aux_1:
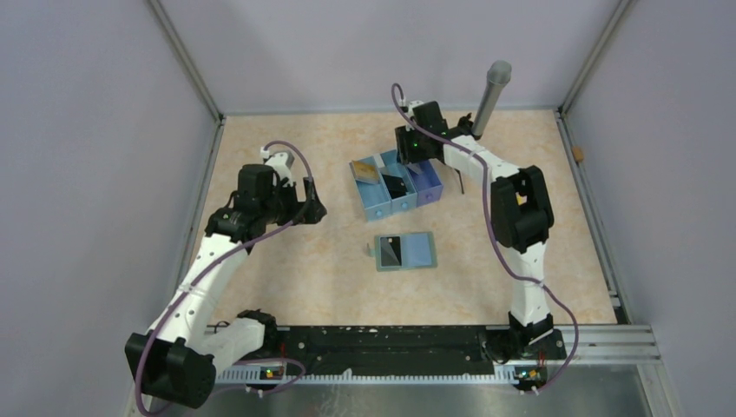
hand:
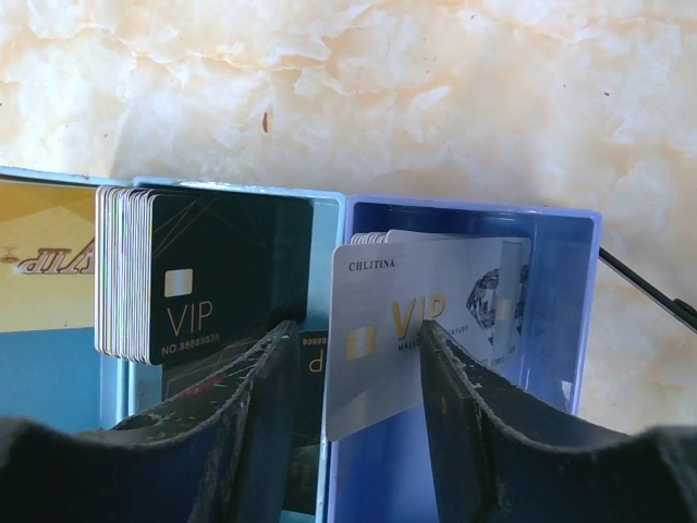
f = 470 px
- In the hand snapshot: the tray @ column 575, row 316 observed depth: 0.14 m
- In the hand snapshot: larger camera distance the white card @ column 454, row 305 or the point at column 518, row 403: the white card @ column 454, row 305
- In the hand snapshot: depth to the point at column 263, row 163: 0.23 m
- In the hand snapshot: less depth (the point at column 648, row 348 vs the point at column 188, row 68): the point at column 648, row 348
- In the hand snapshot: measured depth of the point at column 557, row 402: 0.15 m
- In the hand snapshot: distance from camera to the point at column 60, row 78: 0.25 m
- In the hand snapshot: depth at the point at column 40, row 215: 0.18 m
